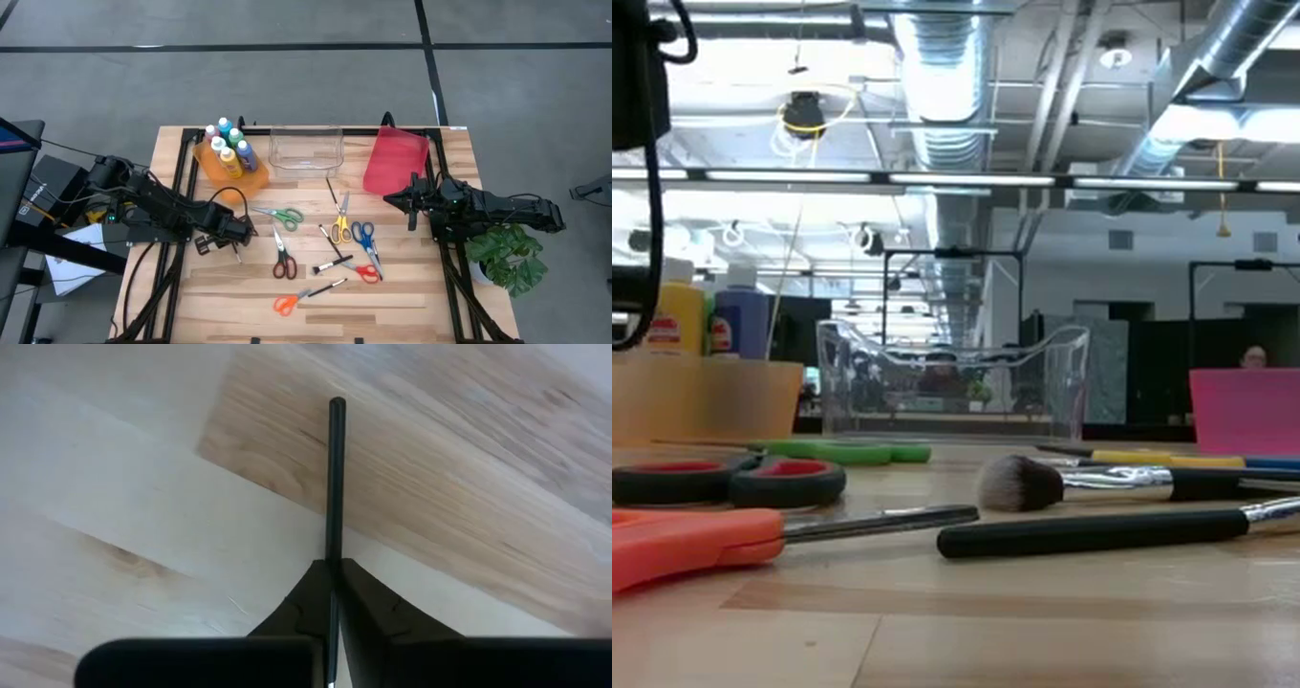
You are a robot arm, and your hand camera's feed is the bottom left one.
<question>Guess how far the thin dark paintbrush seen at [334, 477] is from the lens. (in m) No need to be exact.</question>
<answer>About 0.10 m.</answer>
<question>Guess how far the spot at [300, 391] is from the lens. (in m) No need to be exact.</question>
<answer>About 0.09 m.</answer>
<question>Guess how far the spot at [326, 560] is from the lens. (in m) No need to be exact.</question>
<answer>About 0.11 m.</answer>
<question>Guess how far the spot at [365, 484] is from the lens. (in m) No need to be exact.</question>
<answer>About 0.11 m.</answer>
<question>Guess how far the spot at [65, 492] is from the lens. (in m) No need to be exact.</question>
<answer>About 0.10 m.</answer>
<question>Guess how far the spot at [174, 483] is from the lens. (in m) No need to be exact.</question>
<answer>About 0.10 m.</answer>
